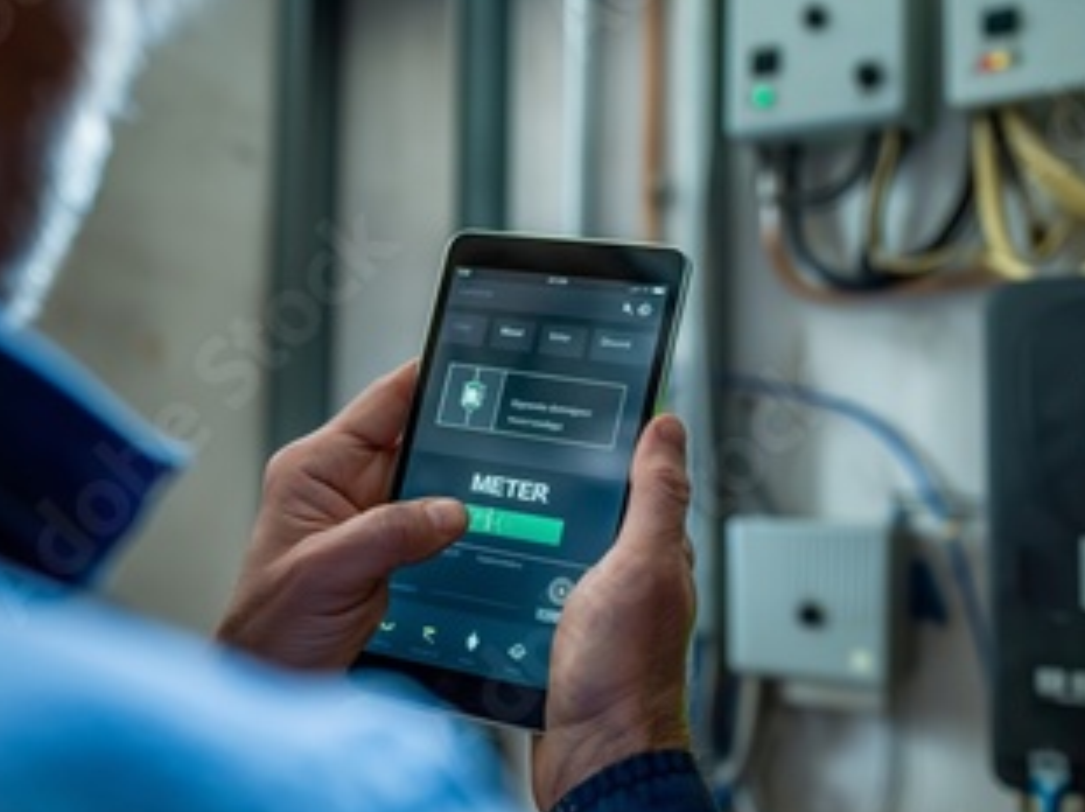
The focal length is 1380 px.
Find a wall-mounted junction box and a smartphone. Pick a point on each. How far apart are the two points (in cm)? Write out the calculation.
Wall-mounted junction box: pixel (813, 600), depth ≈ 76.1 cm
Smartphone: pixel (523, 453), depth ≈ 45.7 cm
Offset across the image ≈ 14.7 cm
Depth offset = 76.1 - 45.7 = 30.4 cm
Straight-line distance = √(offset across the image² + depth offset²) = √(14.7² + 30.4²) = 33.8 cm
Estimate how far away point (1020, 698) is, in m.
0.64
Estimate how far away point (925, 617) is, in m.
0.78
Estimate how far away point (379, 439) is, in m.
0.49
